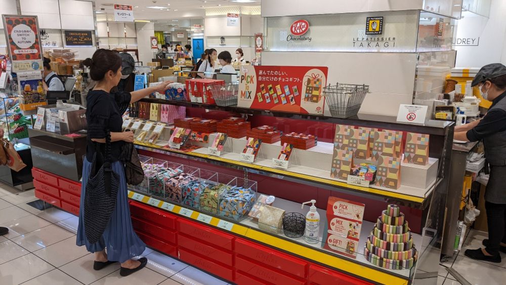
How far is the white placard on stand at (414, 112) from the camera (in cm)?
237.5
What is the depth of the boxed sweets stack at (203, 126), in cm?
334.2
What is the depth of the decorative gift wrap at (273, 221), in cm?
274.2
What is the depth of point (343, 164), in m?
2.498
